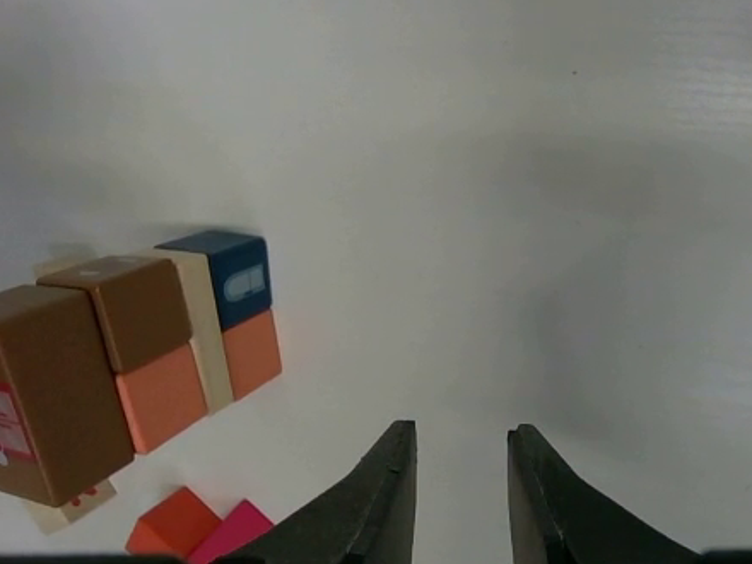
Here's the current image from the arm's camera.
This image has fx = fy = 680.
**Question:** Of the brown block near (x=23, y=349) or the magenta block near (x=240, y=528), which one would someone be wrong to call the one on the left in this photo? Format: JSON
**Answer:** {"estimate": "the magenta block"}

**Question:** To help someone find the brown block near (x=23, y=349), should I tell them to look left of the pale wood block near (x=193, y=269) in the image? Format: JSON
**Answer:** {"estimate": "yes"}

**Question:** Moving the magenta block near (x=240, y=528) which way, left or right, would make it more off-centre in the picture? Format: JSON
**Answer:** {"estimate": "left"}

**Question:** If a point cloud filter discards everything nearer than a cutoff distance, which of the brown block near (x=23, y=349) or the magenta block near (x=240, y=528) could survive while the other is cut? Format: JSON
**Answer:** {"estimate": "the magenta block"}

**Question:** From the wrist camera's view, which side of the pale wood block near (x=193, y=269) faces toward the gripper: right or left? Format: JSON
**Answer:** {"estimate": "right"}

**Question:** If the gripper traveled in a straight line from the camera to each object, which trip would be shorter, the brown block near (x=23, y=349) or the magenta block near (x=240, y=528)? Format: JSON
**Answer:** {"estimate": "the brown block"}

